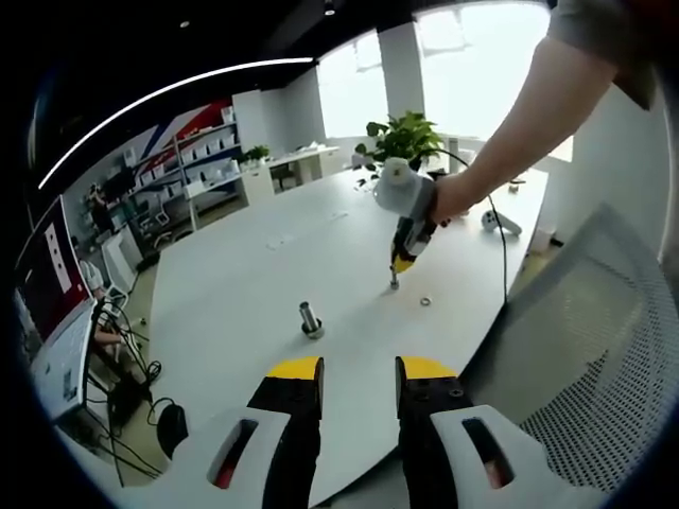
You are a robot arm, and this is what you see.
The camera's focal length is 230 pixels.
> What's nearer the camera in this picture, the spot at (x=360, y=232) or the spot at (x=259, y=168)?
The spot at (x=360, y=232) is in front.
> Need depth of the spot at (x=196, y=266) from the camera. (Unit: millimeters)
628 mm from the camera.
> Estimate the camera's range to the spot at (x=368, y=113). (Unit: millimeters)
It's about 3255 mm away.
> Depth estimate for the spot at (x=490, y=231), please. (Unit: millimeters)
The spot at (x=490, y=231) sits about 576 mm away.
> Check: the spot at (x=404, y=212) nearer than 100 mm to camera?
Nope.
